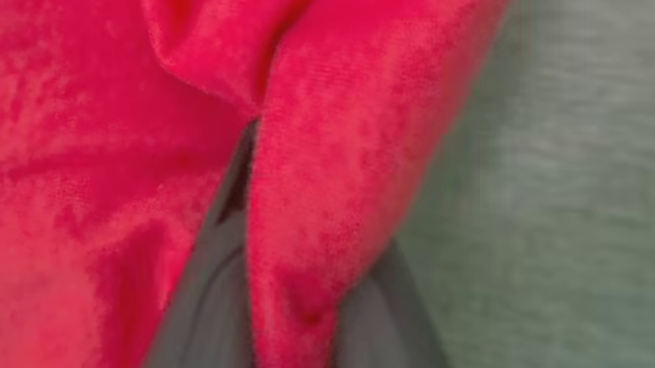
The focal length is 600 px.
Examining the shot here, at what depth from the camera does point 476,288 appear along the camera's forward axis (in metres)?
0.11

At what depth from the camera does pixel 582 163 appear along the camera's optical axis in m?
0.11

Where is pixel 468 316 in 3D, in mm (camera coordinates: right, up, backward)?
(25, -24, -114)

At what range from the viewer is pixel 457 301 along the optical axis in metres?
0.12

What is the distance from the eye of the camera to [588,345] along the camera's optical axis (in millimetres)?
109

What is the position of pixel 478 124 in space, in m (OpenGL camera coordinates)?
(0.027, 0.011, -0.110)

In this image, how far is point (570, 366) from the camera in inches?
4.34

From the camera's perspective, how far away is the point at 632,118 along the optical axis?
4.05 inches

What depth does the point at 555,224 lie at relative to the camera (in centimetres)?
10.8

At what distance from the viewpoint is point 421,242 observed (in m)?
0.12

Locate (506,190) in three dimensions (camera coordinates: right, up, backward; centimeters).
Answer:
(3.2, -0.1, -11.0)

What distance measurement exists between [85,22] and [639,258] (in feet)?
0.35

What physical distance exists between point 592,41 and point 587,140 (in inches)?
0.67

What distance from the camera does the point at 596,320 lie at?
4.26 inches
